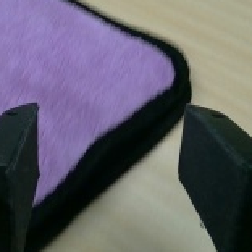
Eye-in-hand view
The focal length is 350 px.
- Depth comparison between the surface at (131, 34) and the surface at (147, 151): which is farther? Reply in plain English.
- That would be the surface at (131, 34).
- What's the straight distance from the surface at (92, 197) over to the surface at (243, 73) (centimetres)? No need to be exact. Reply in plain English.
- Best guess: 11cm.
- The surface at (213, 73) and the surface at (147, 151): distance (centimetres)? No need to be exact. Reply in plain English.
- It's about 7cm.
- depth of the surface at (92, 197)
(in centimetres) No need to be exact. Reply in plain English.
- Around 16cm.
- In this picture, how far from the camera is the surface at (141, 175) (centimetres)? No need to be exact. Reply in plain English.
- Depth: 17cm.
